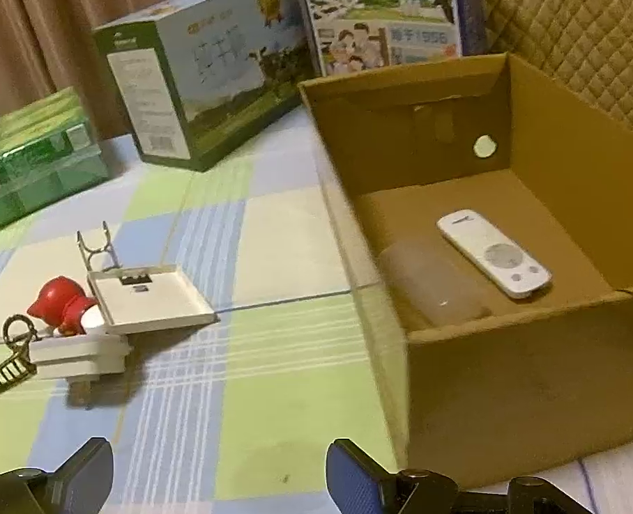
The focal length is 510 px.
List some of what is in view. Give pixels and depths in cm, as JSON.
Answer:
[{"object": "quilted chair", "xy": [570, 44], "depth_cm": 69.0}]

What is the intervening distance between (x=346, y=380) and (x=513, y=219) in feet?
0.765

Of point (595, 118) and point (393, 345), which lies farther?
point (595, 118)

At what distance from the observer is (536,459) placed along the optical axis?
25.3cm

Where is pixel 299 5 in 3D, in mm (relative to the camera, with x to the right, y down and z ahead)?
(-11, -370, 706)

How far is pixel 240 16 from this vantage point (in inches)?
24.26

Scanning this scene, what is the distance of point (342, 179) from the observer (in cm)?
51.4

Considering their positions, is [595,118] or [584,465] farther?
[595,118]

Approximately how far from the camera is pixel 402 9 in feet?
1.944

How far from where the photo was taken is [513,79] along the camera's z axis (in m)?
0.462

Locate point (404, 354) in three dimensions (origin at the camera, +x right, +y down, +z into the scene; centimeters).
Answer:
(3.4, 3.6, 19.5)

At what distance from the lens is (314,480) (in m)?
0.286

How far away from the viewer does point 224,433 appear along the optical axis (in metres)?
0.320

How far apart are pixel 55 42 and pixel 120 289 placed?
1.257m

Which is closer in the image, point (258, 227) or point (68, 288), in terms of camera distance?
point (68, 288)

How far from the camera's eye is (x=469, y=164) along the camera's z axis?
20.49 inches

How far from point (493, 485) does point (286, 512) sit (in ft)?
0.391

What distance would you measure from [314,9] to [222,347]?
1.626ft
